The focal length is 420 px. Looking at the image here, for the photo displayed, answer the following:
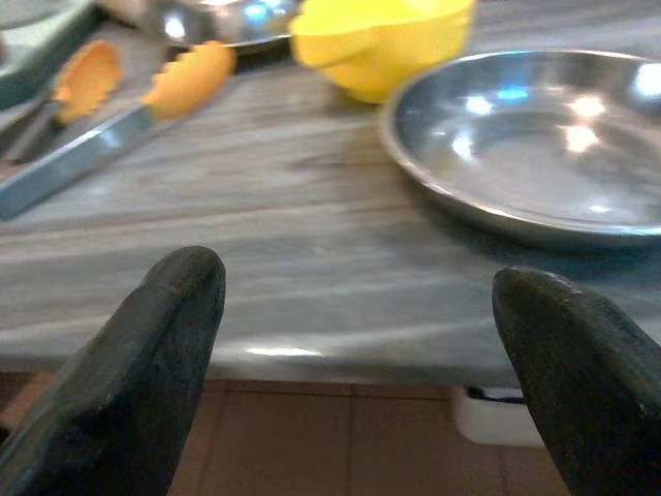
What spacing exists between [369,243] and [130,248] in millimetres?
114

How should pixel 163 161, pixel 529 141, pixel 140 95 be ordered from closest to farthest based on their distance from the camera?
pixel 529 141 < pixel 163 161 < pixel 140 95

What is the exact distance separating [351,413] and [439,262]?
0.775 metres

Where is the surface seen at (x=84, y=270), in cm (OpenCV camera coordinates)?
(-11.6, 1.0, 19.2)

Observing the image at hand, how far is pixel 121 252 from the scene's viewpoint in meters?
0.198

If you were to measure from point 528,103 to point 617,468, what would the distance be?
0.213 metres

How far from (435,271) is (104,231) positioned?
0.163 meters

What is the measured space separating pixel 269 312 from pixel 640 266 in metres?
0.143

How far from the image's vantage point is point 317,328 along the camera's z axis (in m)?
0.156

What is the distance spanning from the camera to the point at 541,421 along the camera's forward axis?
0.079 metres

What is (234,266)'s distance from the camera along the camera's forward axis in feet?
0.599

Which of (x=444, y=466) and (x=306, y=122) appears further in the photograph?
(x=444, y=466)

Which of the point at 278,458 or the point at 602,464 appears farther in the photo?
the point at 278,458

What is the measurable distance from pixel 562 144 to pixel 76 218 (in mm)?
258

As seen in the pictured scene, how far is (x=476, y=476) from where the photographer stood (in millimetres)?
770

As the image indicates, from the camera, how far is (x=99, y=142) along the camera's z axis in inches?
9.82

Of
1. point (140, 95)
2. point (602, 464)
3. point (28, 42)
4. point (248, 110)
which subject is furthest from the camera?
point (28, 42)

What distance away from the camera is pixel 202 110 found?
293 millimetres

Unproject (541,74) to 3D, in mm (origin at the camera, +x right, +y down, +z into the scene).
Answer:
(114, -96, 229)

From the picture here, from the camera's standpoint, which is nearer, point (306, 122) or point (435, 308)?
point (435, 308)

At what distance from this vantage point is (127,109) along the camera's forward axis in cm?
25.9

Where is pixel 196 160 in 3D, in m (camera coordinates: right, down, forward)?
(-0.082, -0.052, 0.248)

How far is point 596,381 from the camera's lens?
0.065 metres
